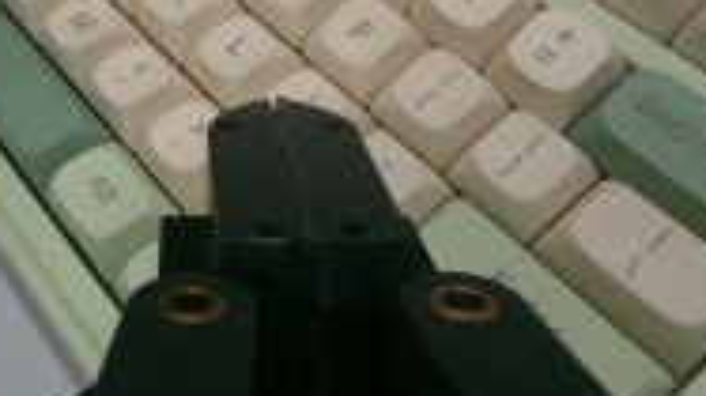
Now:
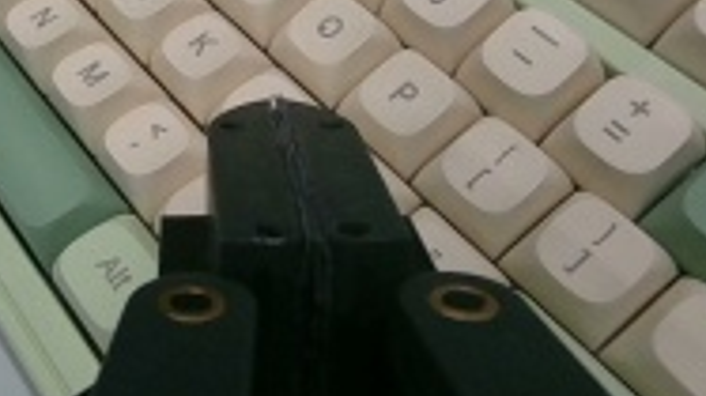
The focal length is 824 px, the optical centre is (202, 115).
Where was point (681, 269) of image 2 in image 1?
[600, 172]
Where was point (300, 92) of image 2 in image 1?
[270, 38]
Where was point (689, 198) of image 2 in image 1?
[605, 109]
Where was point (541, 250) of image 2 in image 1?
[480, 159]
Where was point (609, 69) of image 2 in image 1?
[540, 4]
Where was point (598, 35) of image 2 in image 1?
out of view
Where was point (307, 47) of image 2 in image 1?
out of view
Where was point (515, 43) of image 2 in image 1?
out of view
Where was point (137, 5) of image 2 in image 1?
out of view
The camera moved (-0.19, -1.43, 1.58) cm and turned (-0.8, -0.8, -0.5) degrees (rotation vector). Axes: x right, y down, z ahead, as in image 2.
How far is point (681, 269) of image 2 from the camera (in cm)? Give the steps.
Match in image 1: (600, 172)
Lens distortion: small
Without the rotation = (600, 172) rotated by (0.8, 0.8, 0.5) degrees = (613, 164)
Disparity in y = 164 − 269 = -105 px
Pixels from centre = 164 − 115 = 49 px
Depth = (focal length × move down − pixels from centre × move ahead) ÷ disparity = (824 × (-1.43) − 49 × 1.58) ÷ (-105) = (-1178.32 − 77.42) ÷ (-105) = -1255.74 ÷ (-105) = 12.0 cm
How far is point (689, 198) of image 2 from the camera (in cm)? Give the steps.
Match in image 1: (605, 109)
Lens distortion: small
Without the rotation = (605, 109) rotated by (0.8, 0.8, 0.5) degrees = (620, 101)
Disparity in y = 101 − 198 = -97 px
Pixels from centre = 101 − 115 = -14 px
Depth = (focal length × move down − pixels from centre × move ahead) ÷ disparity = (824 × (-1.43) − (-14) × 1.58) ÷ (-97) = (-1178.32 − (-22.12)) ÷ (-97) = -1156.2 ÷ (-97) = 11.9 cm
